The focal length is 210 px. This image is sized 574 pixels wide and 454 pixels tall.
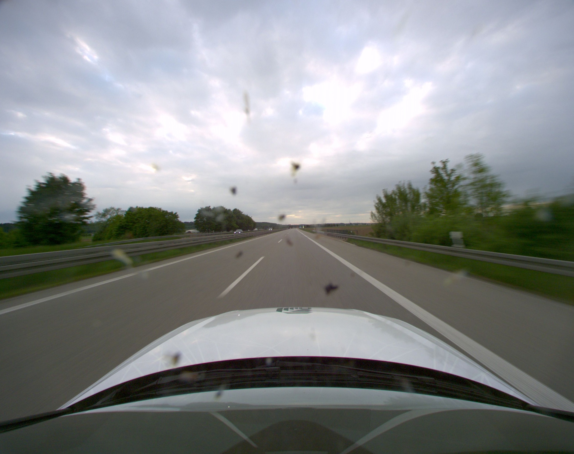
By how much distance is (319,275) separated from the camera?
687cm

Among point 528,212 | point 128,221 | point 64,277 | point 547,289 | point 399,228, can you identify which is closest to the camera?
point 547,289

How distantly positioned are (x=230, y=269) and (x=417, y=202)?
876 inches

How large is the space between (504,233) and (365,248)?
7688mm

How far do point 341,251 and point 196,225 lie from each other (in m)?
67.5

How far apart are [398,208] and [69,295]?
26406 mm

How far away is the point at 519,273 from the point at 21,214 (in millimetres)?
43508

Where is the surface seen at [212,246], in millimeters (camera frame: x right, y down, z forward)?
(-6726, 1737, 18422)

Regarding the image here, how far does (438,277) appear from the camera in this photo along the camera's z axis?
21.3 feet

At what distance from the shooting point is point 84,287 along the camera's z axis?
5759mm

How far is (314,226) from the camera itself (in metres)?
59.6

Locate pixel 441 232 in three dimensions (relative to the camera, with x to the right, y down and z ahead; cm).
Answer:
(913, 41, 1304)

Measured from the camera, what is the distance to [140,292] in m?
5.28

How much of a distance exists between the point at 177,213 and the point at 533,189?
60614mm

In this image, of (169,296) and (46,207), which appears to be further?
(46,207)

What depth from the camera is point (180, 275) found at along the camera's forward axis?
23.5ft

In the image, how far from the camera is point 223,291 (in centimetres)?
528

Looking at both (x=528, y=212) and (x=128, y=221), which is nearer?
(x=528, y=212)

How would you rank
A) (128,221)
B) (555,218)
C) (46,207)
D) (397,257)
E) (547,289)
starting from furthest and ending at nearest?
(128,221) > (46,207) > (397,257) > (555,218) > (547,289)

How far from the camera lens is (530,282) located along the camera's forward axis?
16.7 feet

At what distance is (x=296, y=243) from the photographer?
21.7 meters

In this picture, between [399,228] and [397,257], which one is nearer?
[397,257]

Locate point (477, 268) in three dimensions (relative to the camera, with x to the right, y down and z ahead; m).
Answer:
(5.75, 1.30, 6.64)
